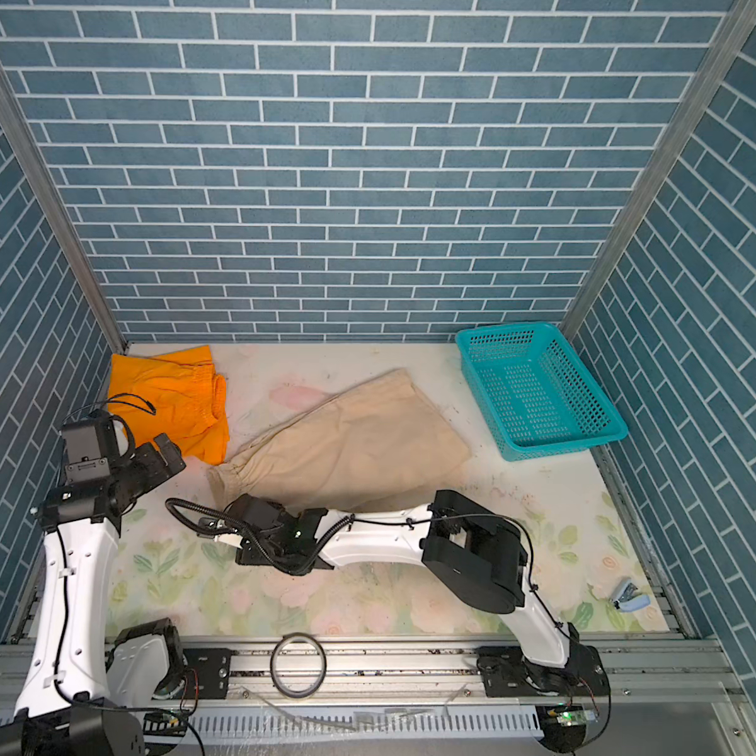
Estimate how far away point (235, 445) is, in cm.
103.9
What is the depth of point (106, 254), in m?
1.08
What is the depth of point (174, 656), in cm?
67.8
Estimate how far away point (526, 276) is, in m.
1.13
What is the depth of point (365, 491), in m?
0.92
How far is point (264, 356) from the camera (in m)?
1.24
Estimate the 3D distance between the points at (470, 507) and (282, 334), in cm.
83.0
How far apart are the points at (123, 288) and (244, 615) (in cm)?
81.0
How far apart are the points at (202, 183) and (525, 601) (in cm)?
91.8
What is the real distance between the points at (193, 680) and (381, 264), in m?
0.90
